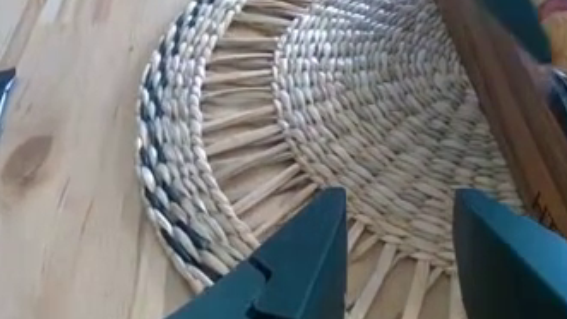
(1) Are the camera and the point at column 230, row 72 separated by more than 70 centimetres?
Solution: No
